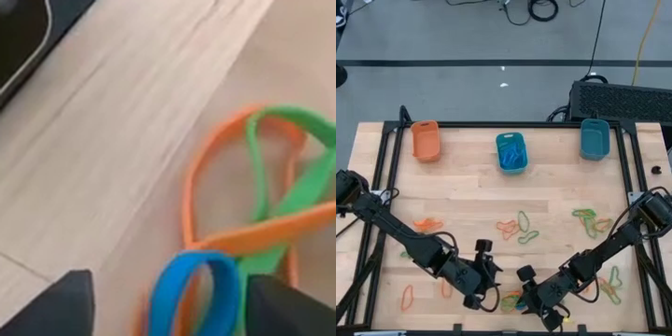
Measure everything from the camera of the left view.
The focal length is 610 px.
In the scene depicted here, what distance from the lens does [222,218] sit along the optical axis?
13.5 centimetres

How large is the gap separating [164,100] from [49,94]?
0.029 m

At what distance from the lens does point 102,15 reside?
171 millimetres

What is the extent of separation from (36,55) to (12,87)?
0.010 m

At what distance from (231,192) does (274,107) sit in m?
0.024

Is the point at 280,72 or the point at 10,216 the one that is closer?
the point at 10,216

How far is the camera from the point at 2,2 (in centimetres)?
13.0

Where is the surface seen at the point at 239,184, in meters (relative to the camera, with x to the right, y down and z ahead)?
(0.016, 0.004, 0.140)

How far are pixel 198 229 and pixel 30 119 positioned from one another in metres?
0.051

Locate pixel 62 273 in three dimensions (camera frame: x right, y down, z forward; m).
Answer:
(-0.023, 0.022, 0.128)

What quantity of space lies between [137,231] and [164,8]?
7.1 cm

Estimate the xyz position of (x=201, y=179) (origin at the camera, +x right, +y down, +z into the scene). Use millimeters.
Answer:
(7, 3, 141)

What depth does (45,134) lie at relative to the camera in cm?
14.8

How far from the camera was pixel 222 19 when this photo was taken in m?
0.172

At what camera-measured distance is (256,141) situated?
0.146 meters

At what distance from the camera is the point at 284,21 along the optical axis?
172 millimetres

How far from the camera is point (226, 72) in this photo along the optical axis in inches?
6.33

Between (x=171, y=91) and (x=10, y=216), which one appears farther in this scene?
(x=171, y=91)

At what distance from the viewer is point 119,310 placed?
0.124 metres

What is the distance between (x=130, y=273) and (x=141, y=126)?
39mm
